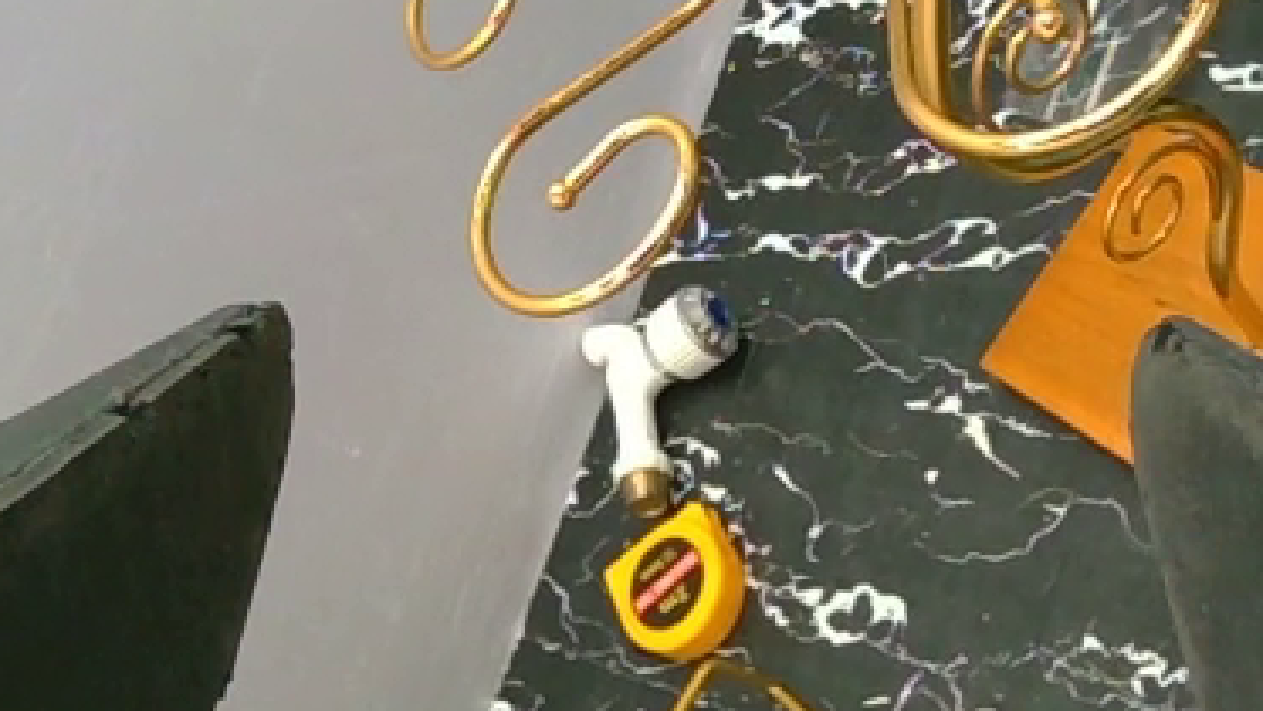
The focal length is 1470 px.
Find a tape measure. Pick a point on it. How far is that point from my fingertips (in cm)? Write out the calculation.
Where the fingertips would meet: at (704, 341), depth ≈ 14.9 cm
Tape measure: at (678, 573), depth ≈ 62.9 cm
Forward = object depth - fingertip depth = 62.9 - 14.9 = 48.0 cm
Right of the fingertips ≈ -1.9 cm
Down from the fingertips ≈ 15.7 cm
Distance = √(forward² + right² + down²) = √(48.0² + (-1.9)² + 15.7²) = 50.5 cm
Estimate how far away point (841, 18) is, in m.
0.76
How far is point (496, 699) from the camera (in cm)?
68.5
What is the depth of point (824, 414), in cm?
64.7
